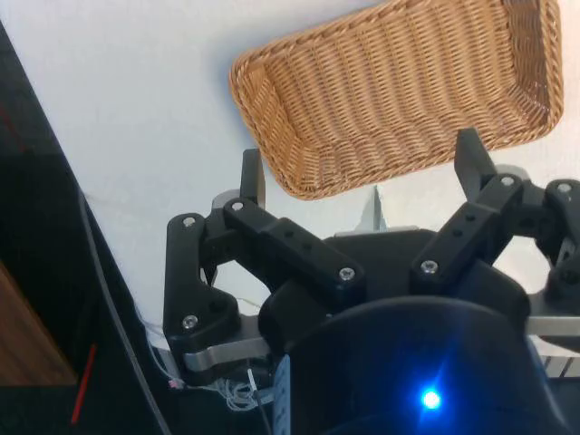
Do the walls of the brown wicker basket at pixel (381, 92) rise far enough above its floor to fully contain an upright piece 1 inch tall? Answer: yes
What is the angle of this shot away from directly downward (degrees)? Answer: around 46°
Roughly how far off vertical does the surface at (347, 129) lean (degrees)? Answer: around 90°
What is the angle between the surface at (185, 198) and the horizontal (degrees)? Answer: around 0°
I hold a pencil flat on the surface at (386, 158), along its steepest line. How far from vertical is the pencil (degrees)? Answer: around 29°
